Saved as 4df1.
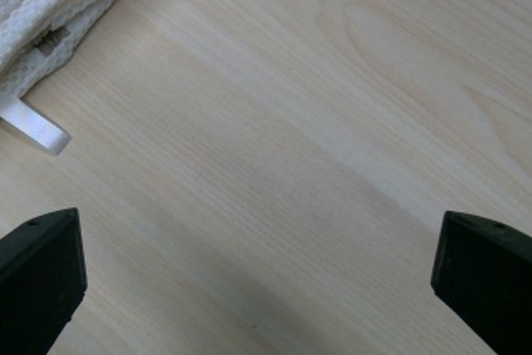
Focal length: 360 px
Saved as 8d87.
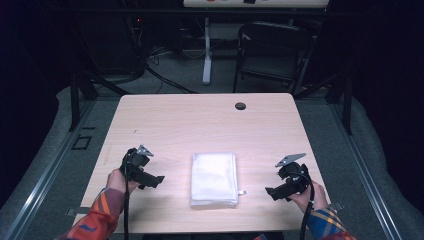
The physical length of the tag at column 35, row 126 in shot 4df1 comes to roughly 3.0 cm.
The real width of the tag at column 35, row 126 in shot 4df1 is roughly 1.2 cm.
